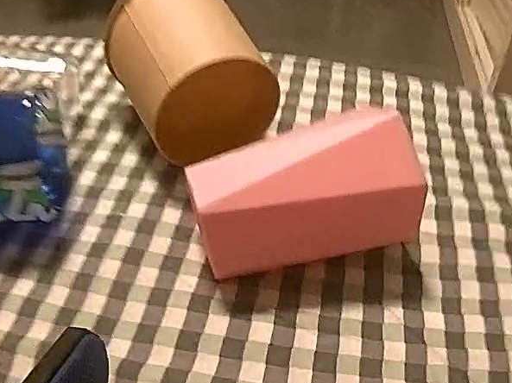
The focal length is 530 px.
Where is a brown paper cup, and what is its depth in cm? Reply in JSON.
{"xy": [185, 59], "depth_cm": 24.8}
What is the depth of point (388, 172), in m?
0.221
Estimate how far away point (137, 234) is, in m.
0.246
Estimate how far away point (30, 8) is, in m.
1.590
